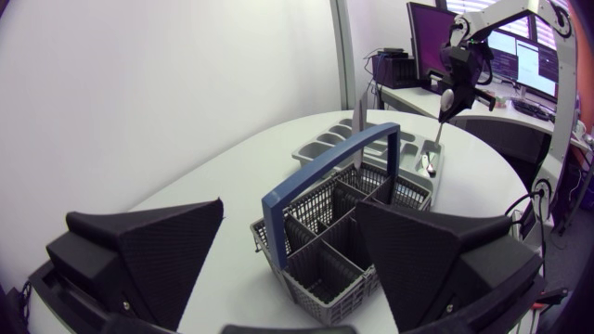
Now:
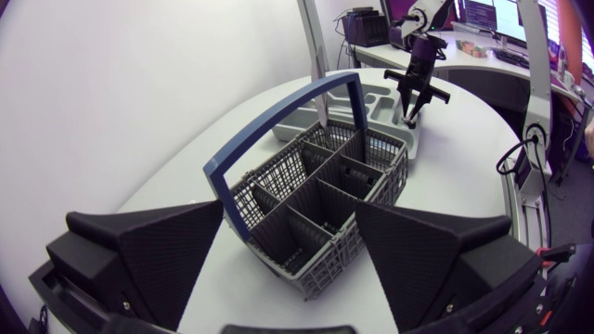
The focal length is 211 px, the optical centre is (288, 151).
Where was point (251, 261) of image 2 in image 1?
[270, 286]
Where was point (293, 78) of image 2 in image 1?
[322, 111]
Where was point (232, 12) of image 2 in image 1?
[271, 37]
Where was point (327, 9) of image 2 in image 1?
[358, 45]
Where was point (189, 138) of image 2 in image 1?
[213, 155]
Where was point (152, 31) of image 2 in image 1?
[193, 41]
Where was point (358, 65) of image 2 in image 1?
[382, 105]
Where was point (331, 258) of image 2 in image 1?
[358, 291]
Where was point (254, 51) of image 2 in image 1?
[287, 79]
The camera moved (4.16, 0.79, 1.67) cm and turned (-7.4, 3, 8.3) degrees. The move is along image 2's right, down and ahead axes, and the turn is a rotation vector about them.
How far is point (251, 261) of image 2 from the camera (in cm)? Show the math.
Same point in image 1: (270, 286)
Lens distortion: too large to triangulate
Depth by eye ≈ 29.7 cm
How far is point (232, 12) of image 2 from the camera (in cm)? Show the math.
Same point in image 1: (271, 37)
Lens distortion: too large to triangulate
Depth by eye ≈ 72.1 cm
